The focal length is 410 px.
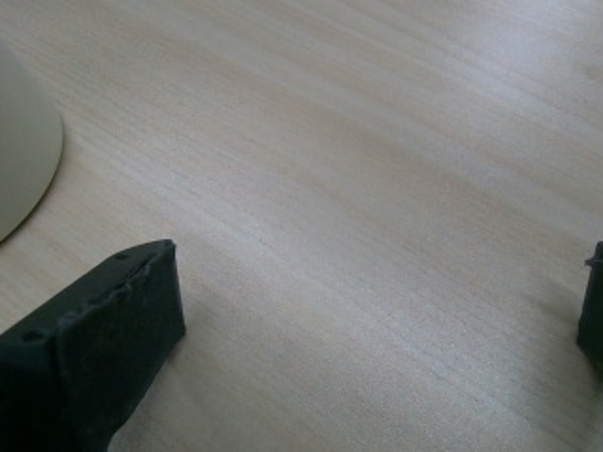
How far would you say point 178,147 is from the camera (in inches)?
4.96

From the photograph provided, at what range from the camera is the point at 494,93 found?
126 mm

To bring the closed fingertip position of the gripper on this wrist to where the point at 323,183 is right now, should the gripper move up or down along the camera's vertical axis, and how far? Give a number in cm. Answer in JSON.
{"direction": "up", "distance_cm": 1.9}

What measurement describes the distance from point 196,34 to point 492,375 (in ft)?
0.467

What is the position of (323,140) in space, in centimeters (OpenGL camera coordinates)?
(0.7, 2.6, -12.3)

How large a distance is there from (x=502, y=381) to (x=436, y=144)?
0.067 metres

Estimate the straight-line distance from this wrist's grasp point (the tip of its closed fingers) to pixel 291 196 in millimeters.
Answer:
27

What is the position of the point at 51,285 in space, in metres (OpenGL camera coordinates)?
(-0.063, -0.015, -0.109)

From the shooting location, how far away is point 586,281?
0.097 meters

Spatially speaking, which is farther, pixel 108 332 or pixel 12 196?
pixel 12 196

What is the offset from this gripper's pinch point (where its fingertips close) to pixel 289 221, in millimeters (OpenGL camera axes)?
(-23, 8, -1)

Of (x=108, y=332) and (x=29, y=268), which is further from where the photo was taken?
(x=29, y=268)

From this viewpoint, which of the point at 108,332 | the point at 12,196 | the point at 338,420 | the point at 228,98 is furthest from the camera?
the point at 228,98

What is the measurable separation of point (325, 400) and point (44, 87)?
13.2cm

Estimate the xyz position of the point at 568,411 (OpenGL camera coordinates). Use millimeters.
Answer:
(59, -41, -85)

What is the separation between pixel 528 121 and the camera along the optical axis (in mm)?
121

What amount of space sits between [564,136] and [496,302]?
5.9 centimetres

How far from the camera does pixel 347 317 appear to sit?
0.099m

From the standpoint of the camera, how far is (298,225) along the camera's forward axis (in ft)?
0.365

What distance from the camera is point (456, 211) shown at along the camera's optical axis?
109 millimetres

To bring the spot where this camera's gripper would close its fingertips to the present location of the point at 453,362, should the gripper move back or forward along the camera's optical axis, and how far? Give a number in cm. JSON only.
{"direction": "back", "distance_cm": 1.9}

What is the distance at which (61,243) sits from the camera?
11.5 centimetres

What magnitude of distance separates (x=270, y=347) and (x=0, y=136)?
0.081 metres

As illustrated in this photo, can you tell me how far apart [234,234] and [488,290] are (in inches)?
2.65

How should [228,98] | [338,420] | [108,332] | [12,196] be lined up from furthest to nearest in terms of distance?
[228,98], [12,196], [338,420], [108,332]

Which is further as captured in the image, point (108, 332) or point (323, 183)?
point (323, 183)

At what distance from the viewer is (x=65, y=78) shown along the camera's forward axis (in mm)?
143
